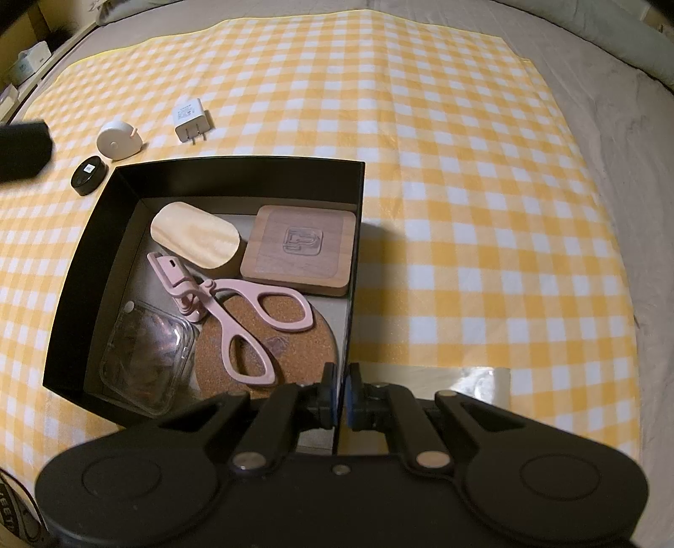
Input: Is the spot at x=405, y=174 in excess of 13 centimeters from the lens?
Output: Yes.
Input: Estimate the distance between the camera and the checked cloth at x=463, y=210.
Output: 25 centimeters.
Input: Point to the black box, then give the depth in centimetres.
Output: x=236, y=165, 19 centimeters
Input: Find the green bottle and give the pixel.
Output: Not in this picture.
